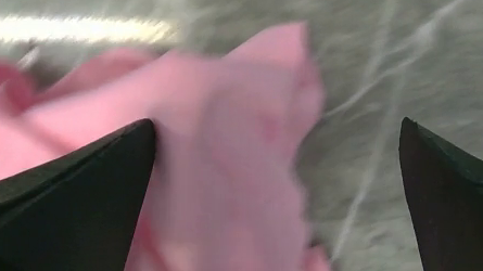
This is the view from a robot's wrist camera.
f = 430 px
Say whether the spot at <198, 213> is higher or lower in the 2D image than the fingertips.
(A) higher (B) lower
B

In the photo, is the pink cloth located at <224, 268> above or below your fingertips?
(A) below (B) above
A

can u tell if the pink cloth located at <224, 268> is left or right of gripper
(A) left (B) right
A

